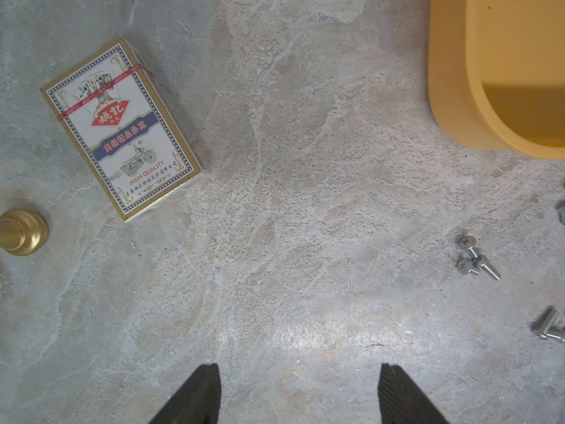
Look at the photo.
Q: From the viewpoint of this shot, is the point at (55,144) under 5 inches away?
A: No.
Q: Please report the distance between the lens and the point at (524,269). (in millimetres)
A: Around 199 millimetres.
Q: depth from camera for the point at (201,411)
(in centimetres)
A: Around 8.0 centimetres.
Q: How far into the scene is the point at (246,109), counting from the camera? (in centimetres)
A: Around 19.4 centimetres.
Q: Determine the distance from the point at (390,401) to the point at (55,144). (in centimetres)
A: Around 23.5 centimetres.
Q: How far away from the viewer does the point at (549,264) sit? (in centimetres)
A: Around 19.8 centimetres.
